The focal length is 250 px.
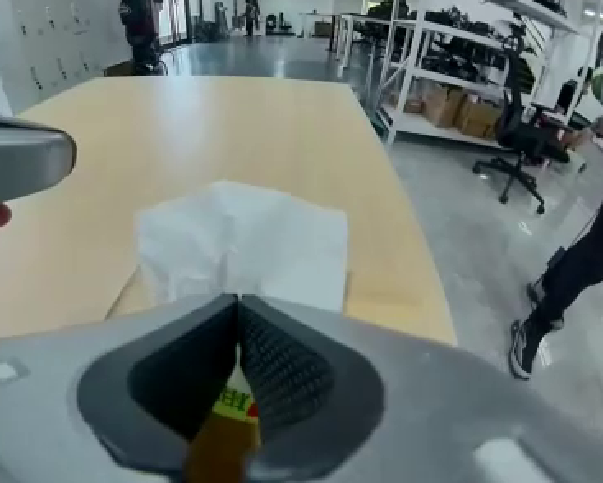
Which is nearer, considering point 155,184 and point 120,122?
point 155,184

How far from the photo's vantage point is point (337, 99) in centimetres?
57.8

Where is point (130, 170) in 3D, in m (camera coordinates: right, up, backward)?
(-0.245, 0.093, -0.292)

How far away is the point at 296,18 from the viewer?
13.392 ft

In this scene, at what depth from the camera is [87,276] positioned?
7.22 inches

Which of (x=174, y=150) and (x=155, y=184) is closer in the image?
(x=155, y=184)

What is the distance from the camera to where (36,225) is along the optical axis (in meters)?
0.198

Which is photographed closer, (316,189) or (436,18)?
(316,189)

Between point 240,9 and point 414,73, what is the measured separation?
187.39 inches

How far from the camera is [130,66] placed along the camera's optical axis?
2114 millimetres

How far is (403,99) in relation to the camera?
169.4 cm

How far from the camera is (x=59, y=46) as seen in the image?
36.64 inches

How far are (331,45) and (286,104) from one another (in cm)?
480.1

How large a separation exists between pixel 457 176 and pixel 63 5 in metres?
3.418

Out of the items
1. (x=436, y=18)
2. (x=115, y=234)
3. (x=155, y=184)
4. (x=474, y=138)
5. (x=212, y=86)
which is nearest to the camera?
(x=115, y=234)

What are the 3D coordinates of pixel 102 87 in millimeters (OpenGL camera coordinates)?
(-646, 479, -537)

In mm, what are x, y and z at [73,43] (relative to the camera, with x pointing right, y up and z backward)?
(-1832, 1531, -1035)

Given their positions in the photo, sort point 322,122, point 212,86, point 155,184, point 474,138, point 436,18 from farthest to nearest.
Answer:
point 474,138 > point 436,18 > point 212,86 > point 322,122 > point 155,184

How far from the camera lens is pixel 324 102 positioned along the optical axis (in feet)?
1.802

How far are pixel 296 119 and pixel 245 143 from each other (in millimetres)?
148

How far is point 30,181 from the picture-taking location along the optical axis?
0.216ft

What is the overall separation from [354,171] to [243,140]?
0.612 ft

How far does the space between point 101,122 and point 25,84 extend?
1756 millimetres
